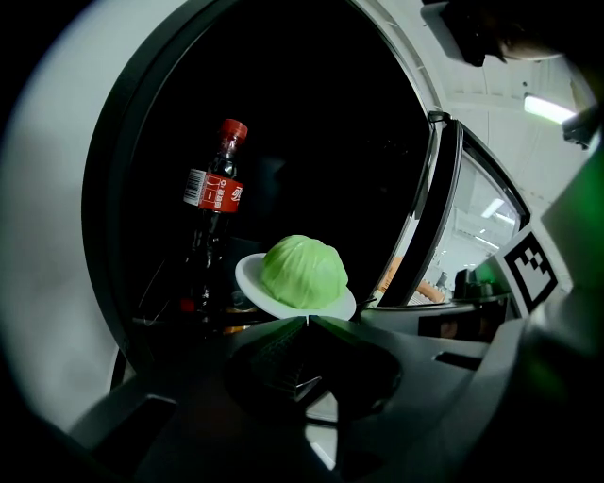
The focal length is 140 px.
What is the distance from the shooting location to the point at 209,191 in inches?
4.71

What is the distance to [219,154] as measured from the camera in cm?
11.9

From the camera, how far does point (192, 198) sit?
0.377 ft

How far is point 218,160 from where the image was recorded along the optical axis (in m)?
0.119

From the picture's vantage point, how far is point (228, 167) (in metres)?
0.127

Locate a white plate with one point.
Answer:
(248,276)

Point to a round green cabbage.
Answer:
(305, 273)

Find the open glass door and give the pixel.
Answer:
[442,218]

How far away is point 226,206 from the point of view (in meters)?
0.136

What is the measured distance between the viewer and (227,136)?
120mm

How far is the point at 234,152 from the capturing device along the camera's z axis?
0.129 m
